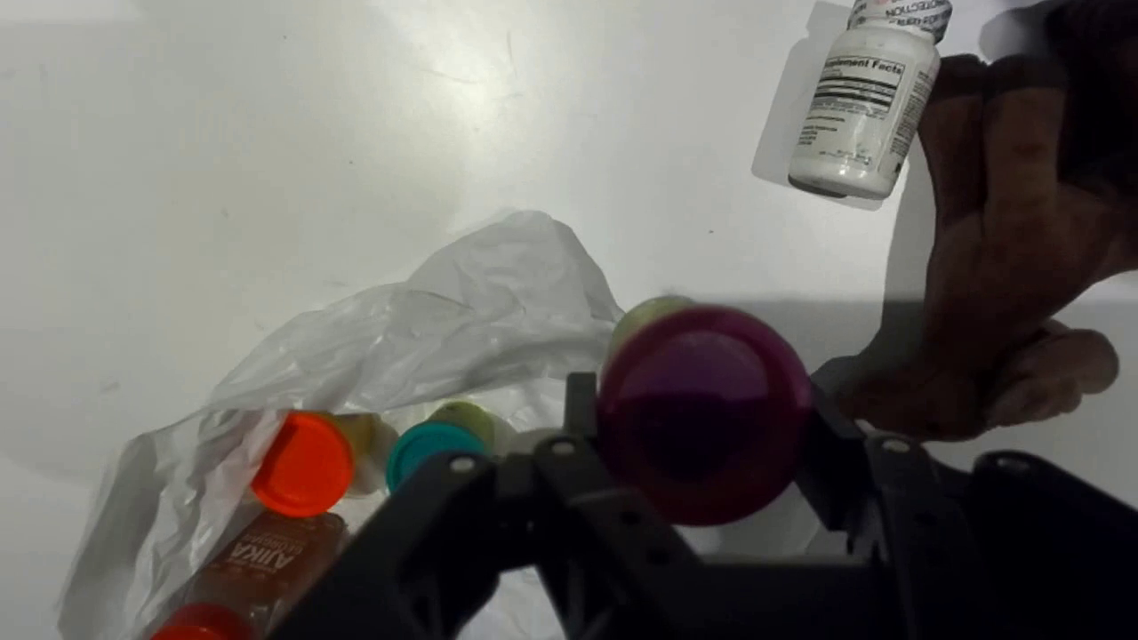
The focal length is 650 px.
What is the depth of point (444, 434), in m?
0.305
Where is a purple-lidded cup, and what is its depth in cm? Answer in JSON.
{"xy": [701, 405], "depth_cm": 14.8}
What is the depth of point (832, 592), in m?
0.090
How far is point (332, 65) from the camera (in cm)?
32.3
